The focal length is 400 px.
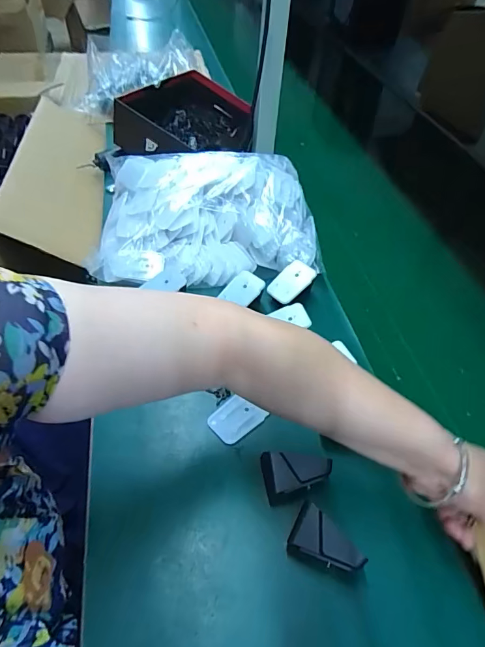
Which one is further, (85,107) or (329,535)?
(85,107)

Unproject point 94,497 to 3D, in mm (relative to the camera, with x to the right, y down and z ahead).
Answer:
(-148, 173, 401)

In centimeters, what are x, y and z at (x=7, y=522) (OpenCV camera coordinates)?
(-14.4, 12.2, 24.7)

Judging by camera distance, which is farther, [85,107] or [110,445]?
[85,107]

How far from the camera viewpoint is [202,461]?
434mm

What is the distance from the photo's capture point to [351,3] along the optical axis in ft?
4.56

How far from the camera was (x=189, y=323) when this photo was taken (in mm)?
293

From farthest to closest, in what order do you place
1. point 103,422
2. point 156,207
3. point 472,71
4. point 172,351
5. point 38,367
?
point 472,71
point 156,207
point 103,422
point 172,351
point 38,367

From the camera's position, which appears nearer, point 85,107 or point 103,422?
point 103,422

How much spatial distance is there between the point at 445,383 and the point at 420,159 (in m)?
0.86

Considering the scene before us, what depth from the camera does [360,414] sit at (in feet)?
1.07

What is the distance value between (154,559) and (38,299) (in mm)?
274

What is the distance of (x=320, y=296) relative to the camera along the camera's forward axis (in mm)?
630

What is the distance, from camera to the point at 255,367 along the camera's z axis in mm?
318

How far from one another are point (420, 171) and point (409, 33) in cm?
58.4

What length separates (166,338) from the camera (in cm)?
28.1

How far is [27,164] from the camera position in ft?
3.34

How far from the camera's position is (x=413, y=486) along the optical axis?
355 mm

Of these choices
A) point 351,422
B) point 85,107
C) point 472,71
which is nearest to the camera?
point 351,422

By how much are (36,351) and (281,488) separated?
273 mm

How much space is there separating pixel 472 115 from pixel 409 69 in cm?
53.6

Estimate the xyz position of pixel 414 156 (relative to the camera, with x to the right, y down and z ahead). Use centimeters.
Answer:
(50.2, -48.9, 117.9)

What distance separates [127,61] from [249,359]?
932 mm
